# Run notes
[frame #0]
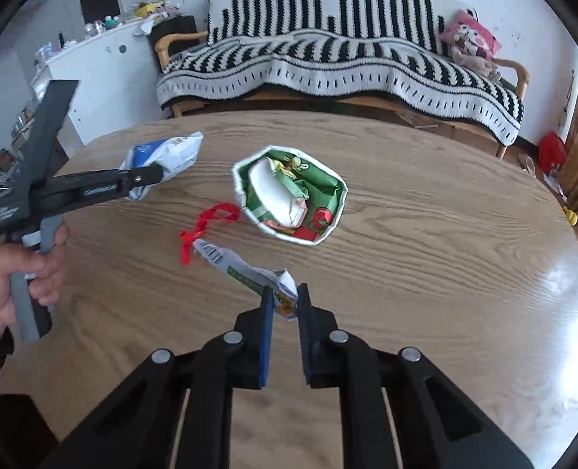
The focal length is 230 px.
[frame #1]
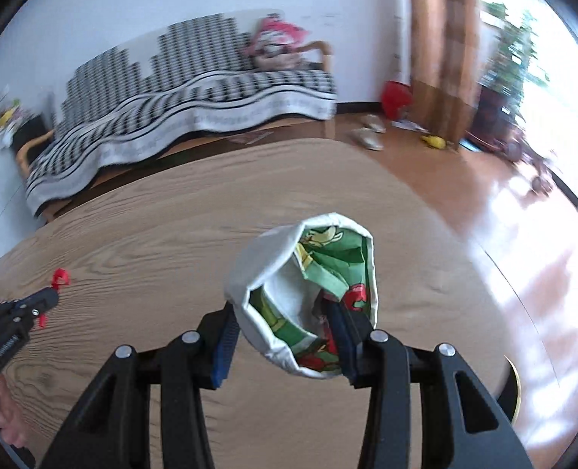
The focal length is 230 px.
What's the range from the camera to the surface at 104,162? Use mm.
690
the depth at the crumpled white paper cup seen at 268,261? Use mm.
86
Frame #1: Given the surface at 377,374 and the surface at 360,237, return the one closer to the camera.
surface at 377,374
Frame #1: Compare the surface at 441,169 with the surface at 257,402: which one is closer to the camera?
surface at 257,402
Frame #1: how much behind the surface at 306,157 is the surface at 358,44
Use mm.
953
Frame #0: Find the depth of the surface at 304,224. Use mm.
190
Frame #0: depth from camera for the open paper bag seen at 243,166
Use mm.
152
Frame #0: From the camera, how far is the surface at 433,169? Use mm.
235
